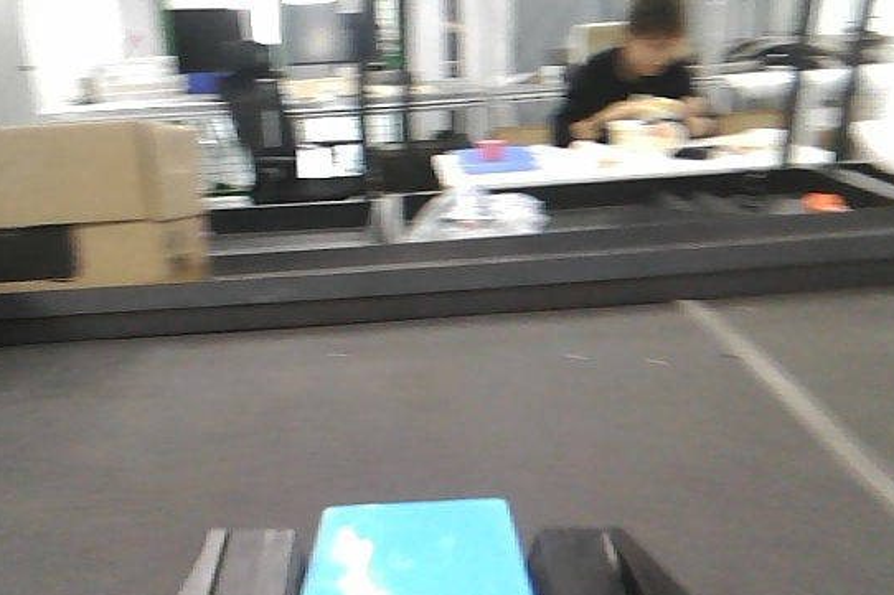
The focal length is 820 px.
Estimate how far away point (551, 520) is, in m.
0.675
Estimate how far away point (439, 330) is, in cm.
107.5
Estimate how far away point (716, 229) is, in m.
1.278
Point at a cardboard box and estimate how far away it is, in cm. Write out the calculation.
Location: (106, 172)
Edge pixels: (39, 125), (44, 225)
Apparent size = √((44 - 39)² + (225 - 125)²) = 100 px
True size ≈ 12.7 cm
Distance = focal length · true size / apparent size = 820 · 12.7 / 100 = 104.1 cm
